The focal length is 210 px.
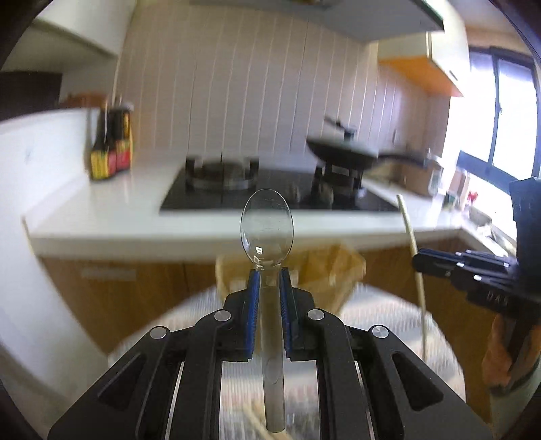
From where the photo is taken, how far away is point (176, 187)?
0.520 metres

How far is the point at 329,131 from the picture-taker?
0.918 meters

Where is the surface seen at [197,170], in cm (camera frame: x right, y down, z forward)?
(-22.2, -16.5, 59.5)

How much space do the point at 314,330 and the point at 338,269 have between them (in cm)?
24.5

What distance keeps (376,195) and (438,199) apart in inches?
27.06

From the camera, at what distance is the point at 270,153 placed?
35.62 inches

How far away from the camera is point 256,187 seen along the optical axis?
1.945 ft

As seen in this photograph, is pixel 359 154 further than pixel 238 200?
Yes

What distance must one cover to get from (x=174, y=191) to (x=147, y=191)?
0.083 meters

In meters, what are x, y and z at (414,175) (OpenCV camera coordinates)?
(0.793, -0.268, 0.923)

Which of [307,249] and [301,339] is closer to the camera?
[301,339]

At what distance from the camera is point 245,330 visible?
0.072 meters

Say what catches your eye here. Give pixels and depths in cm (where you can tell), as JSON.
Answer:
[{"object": "white counter", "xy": [101, 216], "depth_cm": 34.3}, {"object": "chopsticks", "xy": [412, 250]}, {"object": "tan basket", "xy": [338, 270]}, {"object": "black hob", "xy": [222, 189], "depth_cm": 54.2}, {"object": "dark wok", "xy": [342, 154], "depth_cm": 60.1}, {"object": "clear spoon", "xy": [266, 224]}]

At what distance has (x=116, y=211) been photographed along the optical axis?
373mm

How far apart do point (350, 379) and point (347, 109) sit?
1.105m

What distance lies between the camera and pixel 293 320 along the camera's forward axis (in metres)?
0.077

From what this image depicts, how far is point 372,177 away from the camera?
41.39 inches

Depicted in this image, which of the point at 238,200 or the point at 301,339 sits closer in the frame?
the point at 301,339
